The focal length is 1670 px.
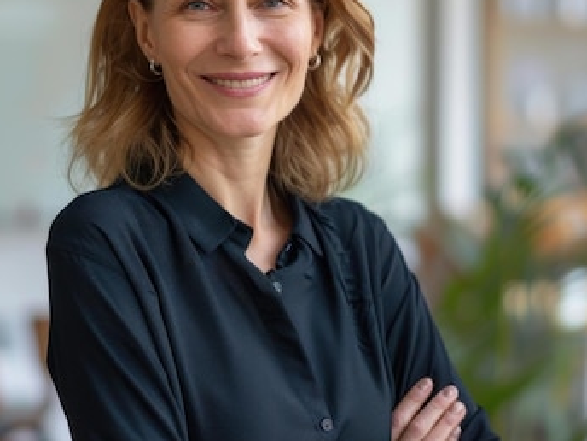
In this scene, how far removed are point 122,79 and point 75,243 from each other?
0.24m

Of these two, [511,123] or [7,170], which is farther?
[7,170]

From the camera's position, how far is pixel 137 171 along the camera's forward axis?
175 centimetres

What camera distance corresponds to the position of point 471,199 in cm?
630

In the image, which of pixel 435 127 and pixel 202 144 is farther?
pixel 435 127

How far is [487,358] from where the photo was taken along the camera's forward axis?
412 cm

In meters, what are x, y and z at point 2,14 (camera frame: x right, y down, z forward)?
(-1.42, -1.01, 8.15)

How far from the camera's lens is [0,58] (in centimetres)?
812

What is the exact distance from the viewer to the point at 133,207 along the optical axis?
5.60ft

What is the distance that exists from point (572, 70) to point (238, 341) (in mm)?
3968

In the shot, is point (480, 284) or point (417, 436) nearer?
point (417, 436)

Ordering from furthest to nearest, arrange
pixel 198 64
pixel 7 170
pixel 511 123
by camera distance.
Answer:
1. pixel 7 170
2. pixel 511 123
3. pixel 198 64

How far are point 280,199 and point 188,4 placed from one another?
28 cm

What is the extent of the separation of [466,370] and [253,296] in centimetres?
232

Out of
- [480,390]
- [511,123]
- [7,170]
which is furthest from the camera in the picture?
[7,170]

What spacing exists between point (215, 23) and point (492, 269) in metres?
2.37

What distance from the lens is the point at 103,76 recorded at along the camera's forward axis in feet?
6.02

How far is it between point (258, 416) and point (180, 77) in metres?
0.35

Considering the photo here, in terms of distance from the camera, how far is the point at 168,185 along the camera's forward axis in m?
1.75

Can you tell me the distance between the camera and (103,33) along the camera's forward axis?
1.80 metres

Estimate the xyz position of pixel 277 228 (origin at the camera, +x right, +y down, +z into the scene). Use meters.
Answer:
(-0.02, 0.01, 1.85)

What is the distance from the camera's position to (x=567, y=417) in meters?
4.94

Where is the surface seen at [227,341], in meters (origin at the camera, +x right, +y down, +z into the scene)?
(-0.07, 0.12, 1.69)
